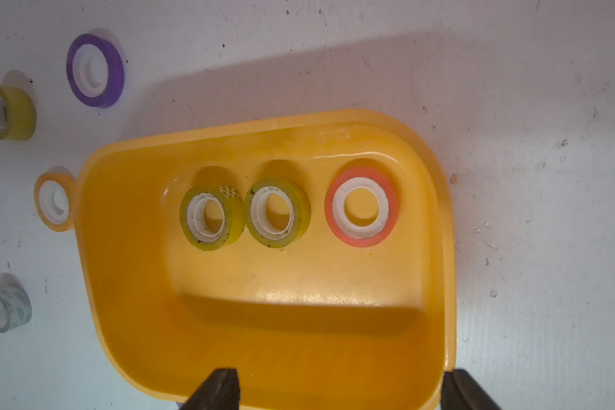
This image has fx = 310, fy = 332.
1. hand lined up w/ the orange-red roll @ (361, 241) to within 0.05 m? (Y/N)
Y
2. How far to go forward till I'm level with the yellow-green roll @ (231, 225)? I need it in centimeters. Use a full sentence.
The approach-axis offset between the TCP and the yellow-green roll @ (231, 225) is 14.0 cm.
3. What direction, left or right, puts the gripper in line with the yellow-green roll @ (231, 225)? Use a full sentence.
Relative to the gripper, the yellow-green roll @ (231, 225) is on the left.
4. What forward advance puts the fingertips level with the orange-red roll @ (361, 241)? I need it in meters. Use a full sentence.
Depth-wise, along the approach, the orange-red roll @ (361, 241) lies in front of the fingers by 0.123 m.
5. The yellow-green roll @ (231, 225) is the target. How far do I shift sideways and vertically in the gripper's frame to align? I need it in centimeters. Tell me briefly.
It's 9.1 cm left and 2.2 cm down.
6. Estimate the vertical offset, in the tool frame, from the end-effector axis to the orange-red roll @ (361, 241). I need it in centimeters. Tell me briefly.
The gripper should go 2.4 cm down.
